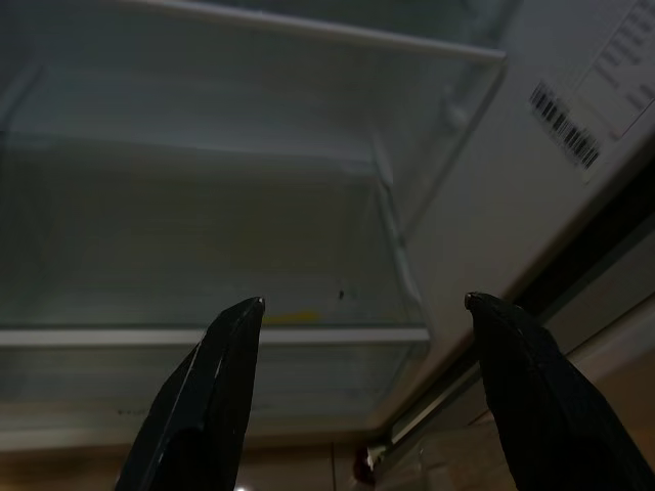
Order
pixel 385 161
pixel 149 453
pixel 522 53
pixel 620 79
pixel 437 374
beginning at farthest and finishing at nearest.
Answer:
pixel 385 161 > pixel 437 374 > pixel 522 53 > pixel 620 79 > pixel 149 453

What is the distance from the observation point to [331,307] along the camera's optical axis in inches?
21.22

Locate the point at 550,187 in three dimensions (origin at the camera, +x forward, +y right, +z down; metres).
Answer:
(0.221, 0.121, -0.029)

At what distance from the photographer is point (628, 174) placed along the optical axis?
0.179m

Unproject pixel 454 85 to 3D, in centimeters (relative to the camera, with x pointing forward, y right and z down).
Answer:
(30.7, 9.7, -11.7)

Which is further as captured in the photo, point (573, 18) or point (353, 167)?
point (353, 167)

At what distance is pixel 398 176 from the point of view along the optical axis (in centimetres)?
42.2

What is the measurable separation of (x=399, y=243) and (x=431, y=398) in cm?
14.6

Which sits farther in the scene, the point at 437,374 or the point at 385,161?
the point at 385,161

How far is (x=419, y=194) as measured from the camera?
1.238ft

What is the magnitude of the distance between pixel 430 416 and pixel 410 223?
6.93 inches

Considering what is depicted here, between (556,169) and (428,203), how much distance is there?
0.148 meters

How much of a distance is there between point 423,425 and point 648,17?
339 millimetres

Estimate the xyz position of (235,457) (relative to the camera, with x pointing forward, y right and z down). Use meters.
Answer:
(0.083, -0.018, 0.044)

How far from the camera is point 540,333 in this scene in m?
0.085

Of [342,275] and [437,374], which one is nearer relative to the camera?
[437,374]

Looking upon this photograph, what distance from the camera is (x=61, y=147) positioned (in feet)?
1.450

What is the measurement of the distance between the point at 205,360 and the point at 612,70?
207 mm

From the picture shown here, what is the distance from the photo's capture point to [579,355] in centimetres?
21.1

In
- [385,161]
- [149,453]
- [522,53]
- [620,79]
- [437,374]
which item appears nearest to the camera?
[149,453]

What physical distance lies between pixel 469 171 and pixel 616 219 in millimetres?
119

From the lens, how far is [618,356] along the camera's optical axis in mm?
191

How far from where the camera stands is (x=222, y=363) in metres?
0.078
